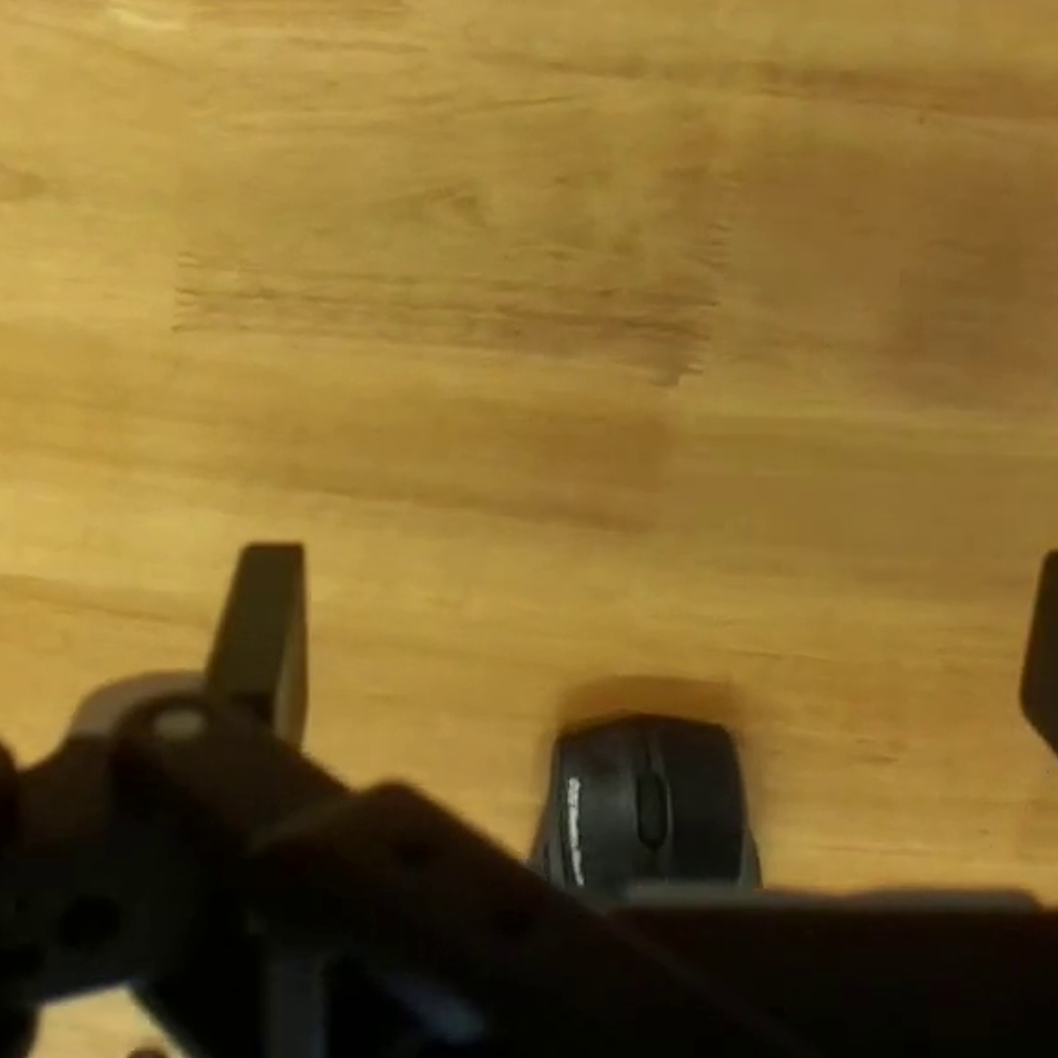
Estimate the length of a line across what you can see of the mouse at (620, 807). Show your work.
True span ≈ 5.9 cm
Opposite edges: (542, 814), (745, 796)
Span in pixels = √((745 − 542)² + (814 − 796)²) = 204 px
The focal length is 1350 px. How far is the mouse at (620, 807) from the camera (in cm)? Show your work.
Distance = focal length × true span ÷ span in pixels = 1350 × 5.9 ÷ 204 = 39.0 cm
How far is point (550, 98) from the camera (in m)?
0.320
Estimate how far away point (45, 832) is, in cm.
11.0
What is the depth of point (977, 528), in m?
0.371
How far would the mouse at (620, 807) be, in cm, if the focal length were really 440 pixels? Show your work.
Distance = focal length × true span ÷ span in pixels = 440 × 5.9 ÷ 204 = 12.7 cm
